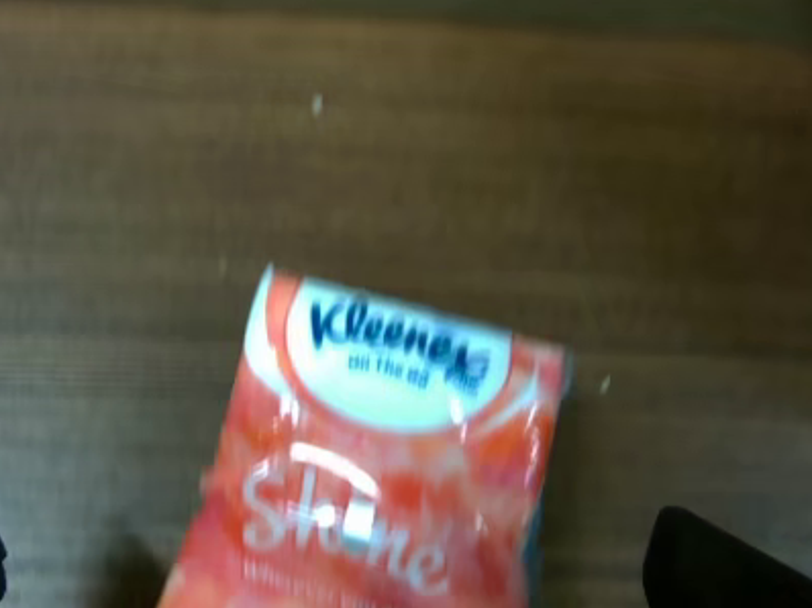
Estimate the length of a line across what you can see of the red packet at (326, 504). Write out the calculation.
Actual span ~ 4.8 cm
Edge pixels: (211, 473), (523, 557)
Apparent span = sqrt((523 - 211)**2 + (557 - 473)**2) = 323 px
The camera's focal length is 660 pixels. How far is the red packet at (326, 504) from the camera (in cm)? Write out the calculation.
Distance from the camera = focal length * actual span / apparent span = 660 * 4.8 / 323 = 9.8 cm
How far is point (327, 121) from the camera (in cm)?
17.0
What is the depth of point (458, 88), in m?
0.176
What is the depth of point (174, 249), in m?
0.154
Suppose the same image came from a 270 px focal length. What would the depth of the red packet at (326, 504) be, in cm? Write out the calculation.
Distance from the camera = focal length * actual span / apparent span = 270 * 4.8 / 323 = 4.0 cm
